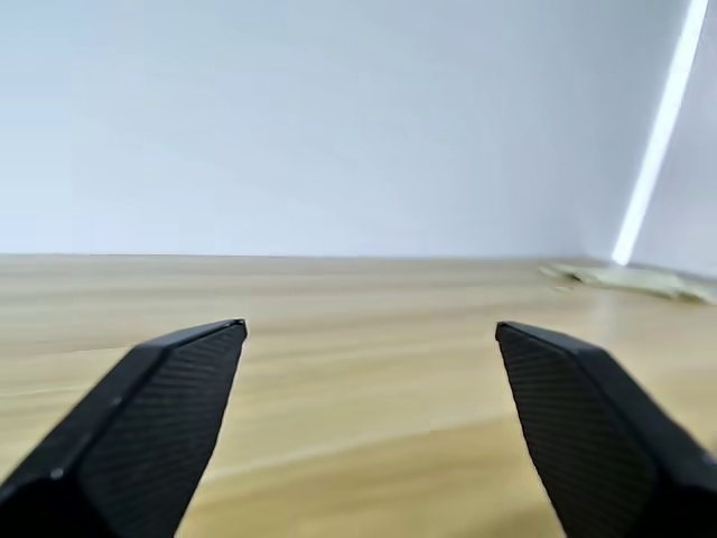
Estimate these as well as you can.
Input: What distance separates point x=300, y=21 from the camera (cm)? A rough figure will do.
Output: 55 centimeters
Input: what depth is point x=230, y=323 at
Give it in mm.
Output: 90 millimeters
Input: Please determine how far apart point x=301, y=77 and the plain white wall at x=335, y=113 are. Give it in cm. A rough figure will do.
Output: 8 centimeters
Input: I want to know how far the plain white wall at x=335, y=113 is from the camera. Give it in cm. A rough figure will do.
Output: 62 centimeters
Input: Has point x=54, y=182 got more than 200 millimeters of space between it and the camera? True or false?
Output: true
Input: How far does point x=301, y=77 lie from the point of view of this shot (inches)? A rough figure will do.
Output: 23 inches
